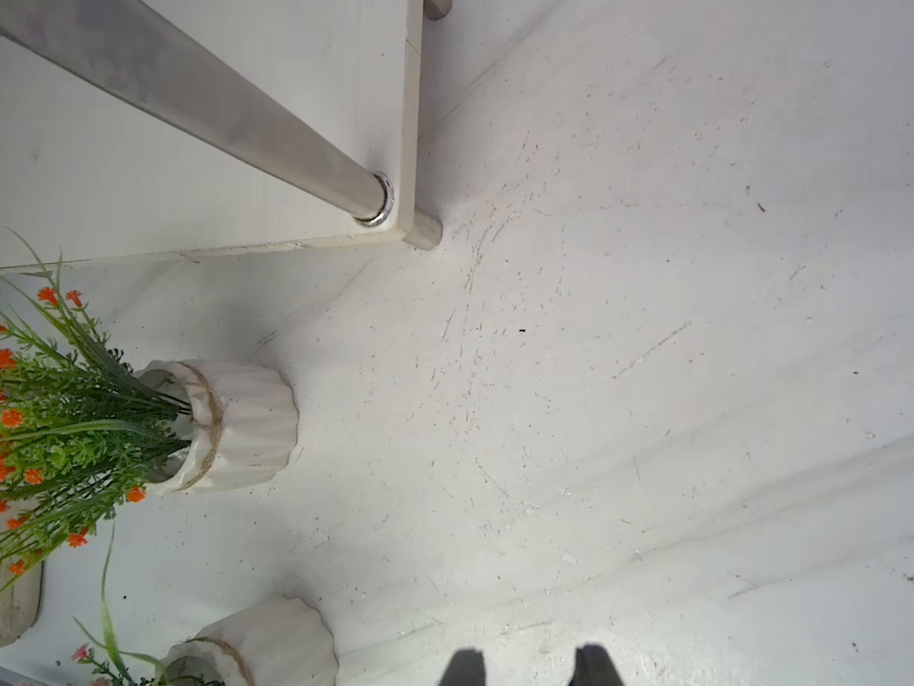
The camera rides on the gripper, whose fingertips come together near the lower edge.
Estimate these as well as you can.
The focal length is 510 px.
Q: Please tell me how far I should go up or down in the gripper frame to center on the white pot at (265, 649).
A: Down: 21.0 cm.
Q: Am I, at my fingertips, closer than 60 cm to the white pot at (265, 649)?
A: Yes.
